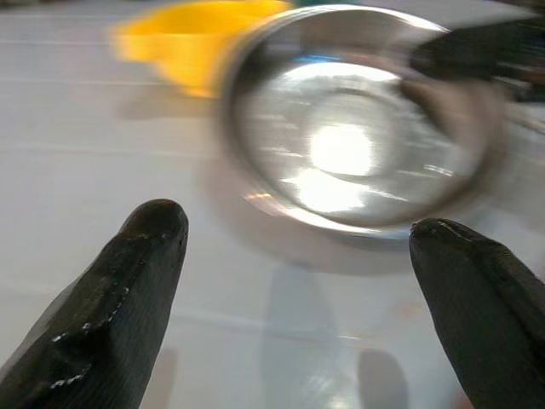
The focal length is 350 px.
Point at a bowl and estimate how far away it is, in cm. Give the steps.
Pixel: (351, 144)
Opposite edges: (220, 106), (502, 136)
Size in the image = sqrt((502 - 220)^2 + (136 - 106)^2) = 284 px
True size: about 16.3 cm
Depth = focal length * true size / size in the image = 350 * 16.3 / 284 = 20.1 cm
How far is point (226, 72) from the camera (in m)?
0.213
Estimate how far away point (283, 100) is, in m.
0.230
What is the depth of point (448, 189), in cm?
18.7
